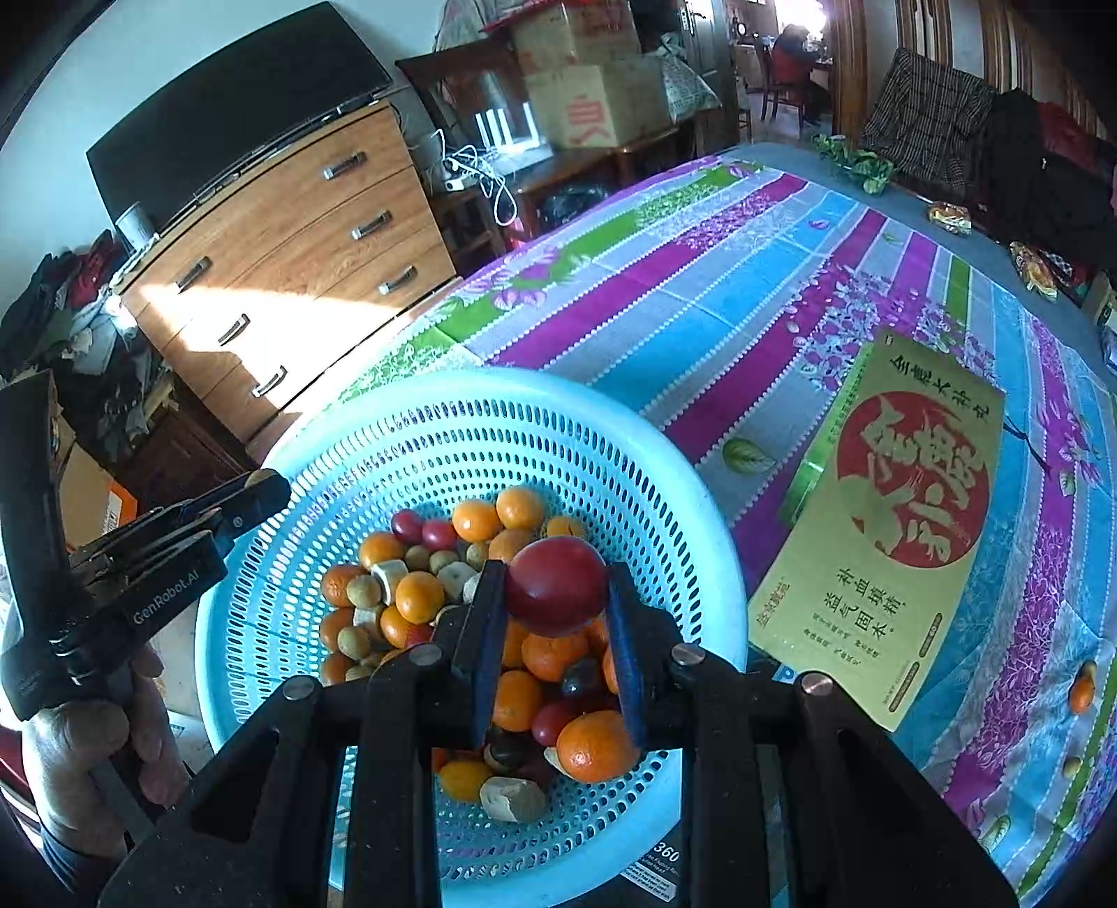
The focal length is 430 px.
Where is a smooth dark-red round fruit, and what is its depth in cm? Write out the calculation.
Location: (557, 586)
Opposite edges: (507, 587), (608, 587)
Apparent size = 608 - 507 = 101 px
Actual size ~ 2.7 cm
Depth = focal length * actual size / apparent size = 430 * 2.7 / 101 = 11.5 cm
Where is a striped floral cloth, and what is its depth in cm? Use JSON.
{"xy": [734, 293], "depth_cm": 46.3}
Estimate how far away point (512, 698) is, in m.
0.224
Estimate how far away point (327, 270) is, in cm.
86.6
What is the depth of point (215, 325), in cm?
72.0
